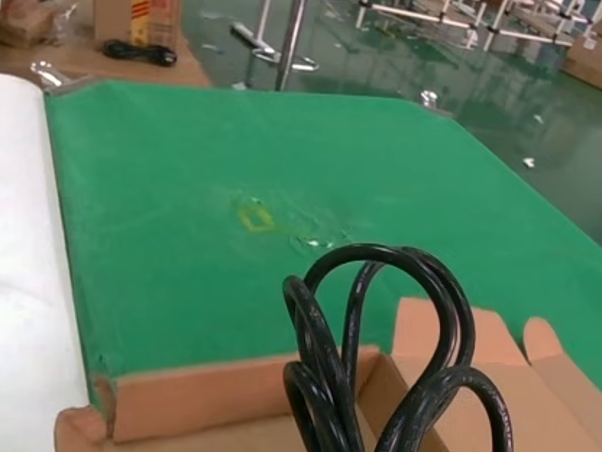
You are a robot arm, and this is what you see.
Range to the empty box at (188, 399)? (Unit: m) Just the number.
0.33

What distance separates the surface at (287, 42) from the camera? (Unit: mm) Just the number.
2618

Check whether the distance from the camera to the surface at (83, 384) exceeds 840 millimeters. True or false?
False.

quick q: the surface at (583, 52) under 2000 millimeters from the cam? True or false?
False.

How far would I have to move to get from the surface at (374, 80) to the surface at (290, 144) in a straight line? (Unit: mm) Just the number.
2952

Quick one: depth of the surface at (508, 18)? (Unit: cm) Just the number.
528

